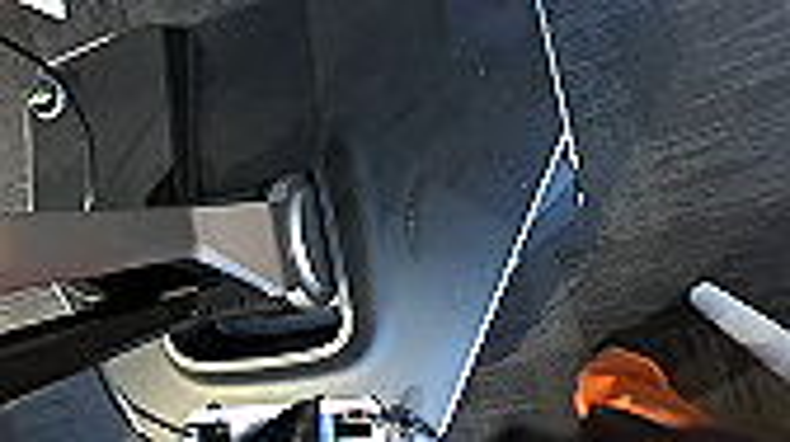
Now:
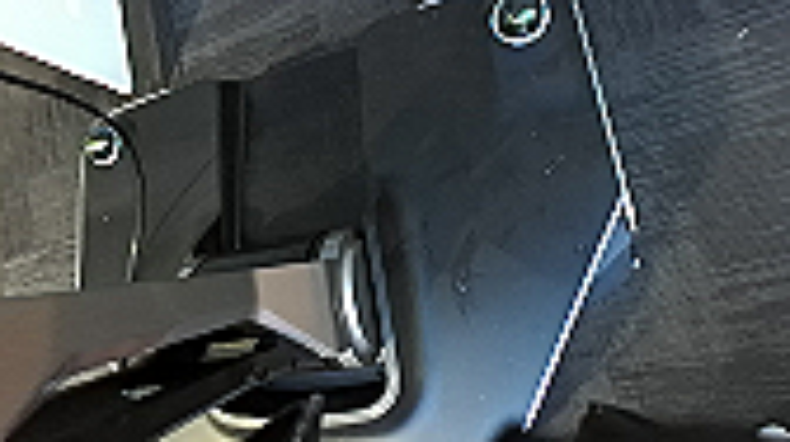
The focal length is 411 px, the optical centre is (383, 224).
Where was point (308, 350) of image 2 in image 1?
[255, 289]
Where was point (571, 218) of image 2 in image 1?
[516, 157]
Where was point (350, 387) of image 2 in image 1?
[308, 331]
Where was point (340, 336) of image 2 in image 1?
[288, 274]
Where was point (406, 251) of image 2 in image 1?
[359, 195]
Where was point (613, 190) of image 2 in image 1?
[557, 126]
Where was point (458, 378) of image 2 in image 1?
[409, 315]
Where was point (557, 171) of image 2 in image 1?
[504, 110]
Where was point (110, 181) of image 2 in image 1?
[56, 135]
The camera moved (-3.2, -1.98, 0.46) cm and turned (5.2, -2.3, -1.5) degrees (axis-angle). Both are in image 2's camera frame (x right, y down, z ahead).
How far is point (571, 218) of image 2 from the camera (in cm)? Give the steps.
In image 1: (516, 157)
Lens distortion: small
Corrected for the turn = (516, 157) rotated by (-5.2, 2.3, 1.5) degrees = (534, 198)
Disparity in x = 534 − 571 = -37 px
Pixels from centre = 534 − 383 = 151 px
Depth = (focal length × move right − pixels from centre × move ahead) ÷ disparity = (411 × (-3.2) − 151 × 0.46) ÷ (-37) = (-1315.2 − 69.46) ÷ (-37) = -1384.66 ÷ (-37) = 37.4 cm
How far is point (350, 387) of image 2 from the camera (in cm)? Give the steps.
In image 1: (308, 331)
Lens distortion: small
Corrected for the turn = (308, 331) rotated by (-5.2, 2.3, 1.5) degrees = (320, 369)
Disparity in x = 320 − 350 = -30 px
Pixels from centre = 320 − 383 = -63 px
Depth = (focal length × move right − pixels from centre × move ahead) ÷ disparity = (411 × (-3.2) − (-63) × 0.46) ÷ (-30) = (-1315.2 − (-28.98)) ÷ (-30) = -1286.22 ÷ (-30) = 42.9 cm
